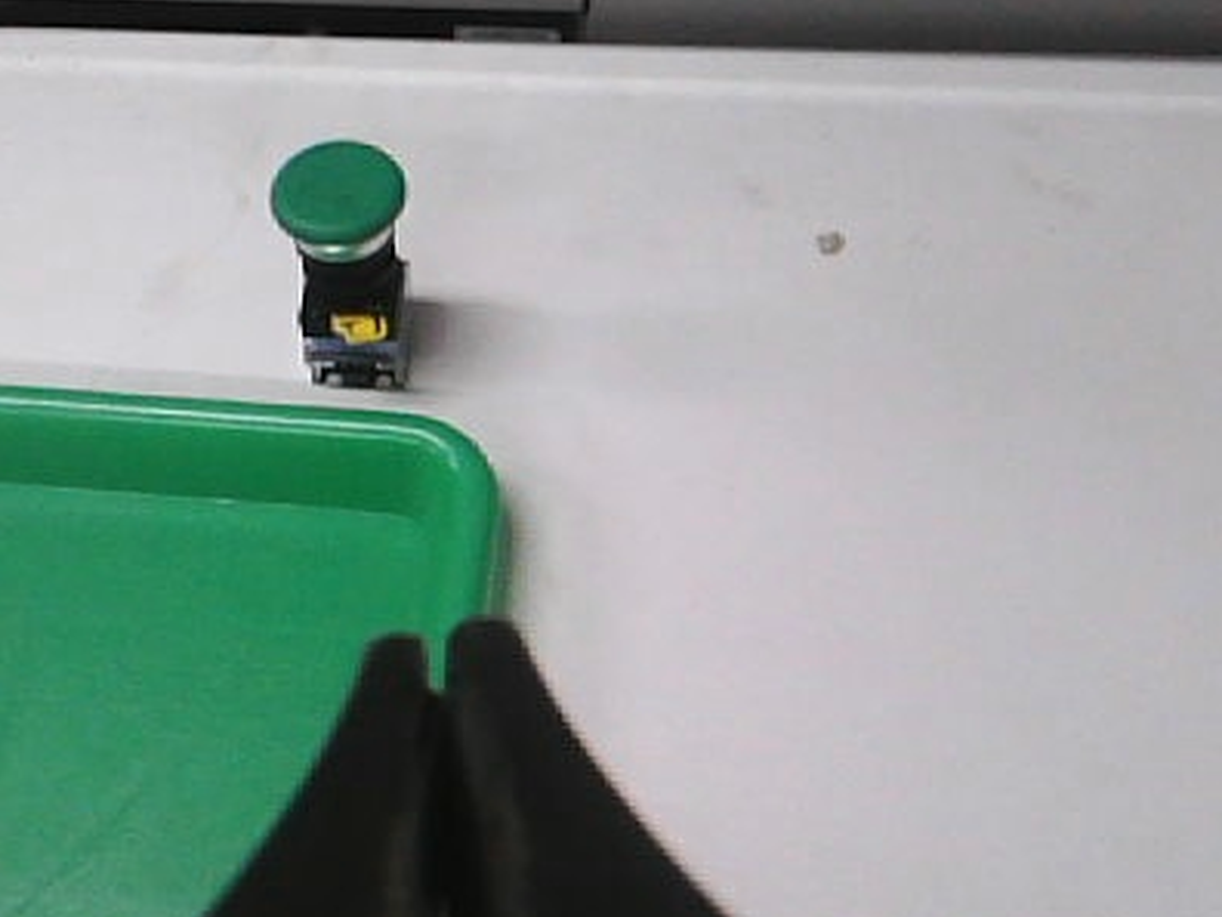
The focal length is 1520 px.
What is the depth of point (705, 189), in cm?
51.9
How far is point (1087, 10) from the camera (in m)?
0.538
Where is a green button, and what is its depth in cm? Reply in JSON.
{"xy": [337, 189], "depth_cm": 42.1}
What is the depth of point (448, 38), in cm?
58.3
